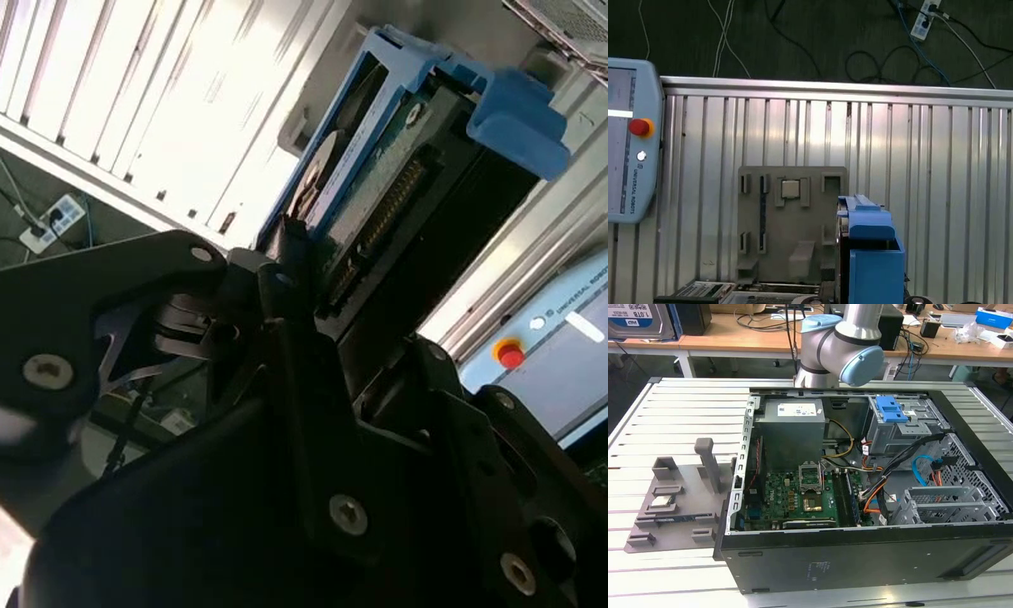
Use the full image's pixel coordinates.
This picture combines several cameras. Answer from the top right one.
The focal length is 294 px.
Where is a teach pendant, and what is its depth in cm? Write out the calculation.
Position in the image: (626, 136)
Endpoints: (636, 60), (636, 222)
Span in the image = 222 - 60 = 162 px
Real span: about 29.2 cm
Depth = focal length * real span / span in the image = 294 * 29.2 / 162 = 53.0 cm
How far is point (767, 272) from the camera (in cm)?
55.2
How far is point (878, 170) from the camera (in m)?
0.57
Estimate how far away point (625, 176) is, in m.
0.52
